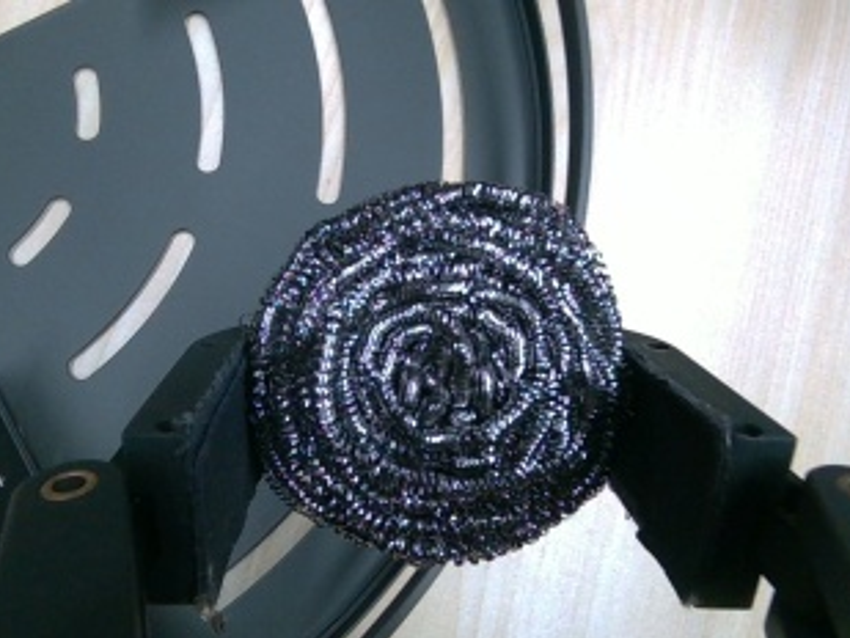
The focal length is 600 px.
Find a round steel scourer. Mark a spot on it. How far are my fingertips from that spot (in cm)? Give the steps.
Where the fingertips would meet: at (425, 370), depth ≈ 11.4 cm
Round steel scourer: at (436, 336), depth ≈ 6.9 cm
Forward = object depth - fingertip depth = 6.9 - 11.4 = -4.5 cm
Right of the fingertips ≈ -0.2 cm
Down from the fingertips ≈ -0.7 cm
Straight-line distance = √(forward² + right² + down²) = √((-4.5)² + (-0.2)² + (-0.7)²) = 4.6 cm
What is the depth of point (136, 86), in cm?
19.7
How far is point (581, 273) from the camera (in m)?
0.072
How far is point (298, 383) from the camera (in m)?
0.072
